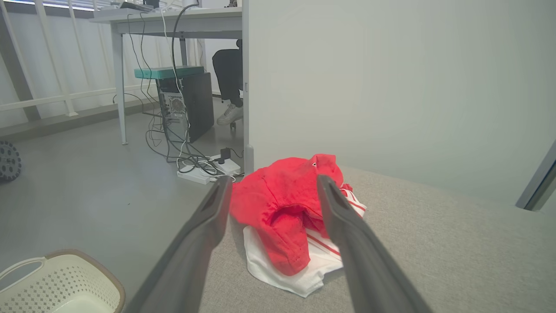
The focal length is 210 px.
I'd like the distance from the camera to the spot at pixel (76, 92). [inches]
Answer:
69 in
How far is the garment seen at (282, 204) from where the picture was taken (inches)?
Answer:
10 in
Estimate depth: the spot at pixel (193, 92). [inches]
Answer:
59 in
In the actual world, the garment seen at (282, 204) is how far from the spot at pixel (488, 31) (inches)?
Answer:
28 in
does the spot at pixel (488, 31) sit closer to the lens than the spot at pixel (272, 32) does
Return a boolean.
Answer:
True
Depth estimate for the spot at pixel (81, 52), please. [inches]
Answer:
67 in
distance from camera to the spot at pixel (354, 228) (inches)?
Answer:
3 in
